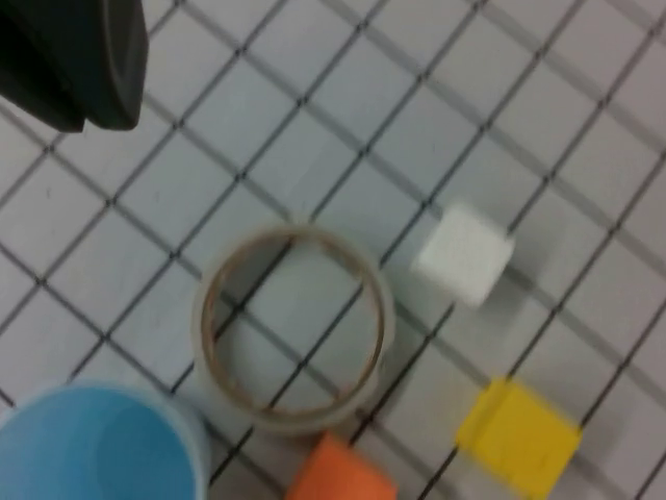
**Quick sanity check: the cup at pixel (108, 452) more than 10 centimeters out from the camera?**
Yes

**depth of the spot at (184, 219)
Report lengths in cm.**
30.9 centimeters or so.

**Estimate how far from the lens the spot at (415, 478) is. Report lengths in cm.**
30.1 centimeters, roughly.

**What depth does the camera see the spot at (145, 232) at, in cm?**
It's 30.8 centimeters away.

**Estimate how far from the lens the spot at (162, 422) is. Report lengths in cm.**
Maybe 29.5 centimeters.

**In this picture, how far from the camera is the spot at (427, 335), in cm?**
Maybe 30.8 centimeters.

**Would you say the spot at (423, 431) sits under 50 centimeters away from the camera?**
Yes

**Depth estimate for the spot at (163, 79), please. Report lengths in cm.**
Its depth is about 31.6 centimeters.

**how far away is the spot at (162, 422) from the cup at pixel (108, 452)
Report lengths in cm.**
Estimated: 2.8 centimeters.

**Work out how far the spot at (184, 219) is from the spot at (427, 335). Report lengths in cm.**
Best guess: 13.1 centimeters.

